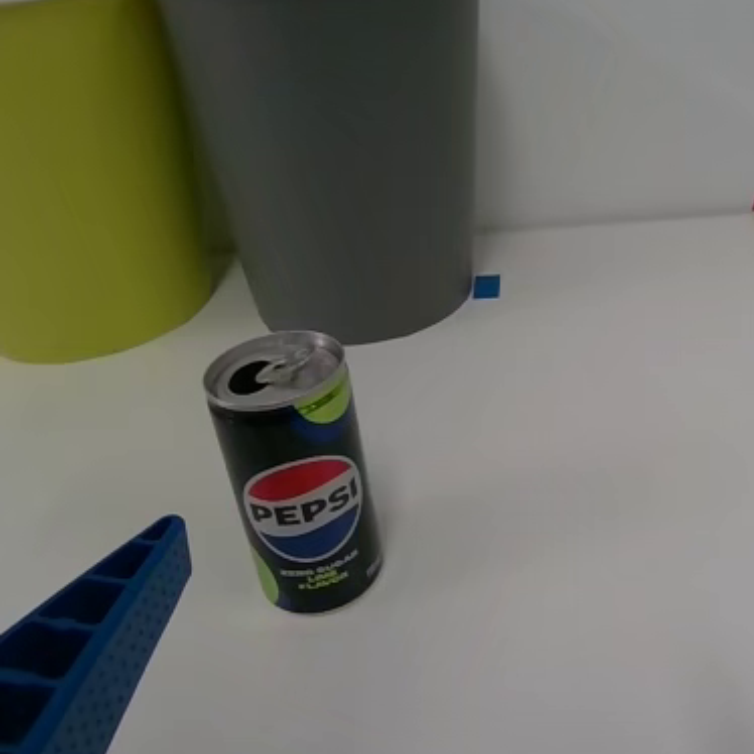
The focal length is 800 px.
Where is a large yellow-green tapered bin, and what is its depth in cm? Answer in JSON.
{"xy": [99, 204], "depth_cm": 48.9}
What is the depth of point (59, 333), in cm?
51.5
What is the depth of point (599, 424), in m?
0.417
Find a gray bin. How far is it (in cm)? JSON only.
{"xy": [337, 132], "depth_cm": 44.2}
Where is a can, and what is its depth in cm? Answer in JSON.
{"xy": [287, 428], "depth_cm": 27.5}
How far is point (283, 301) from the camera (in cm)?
51.2
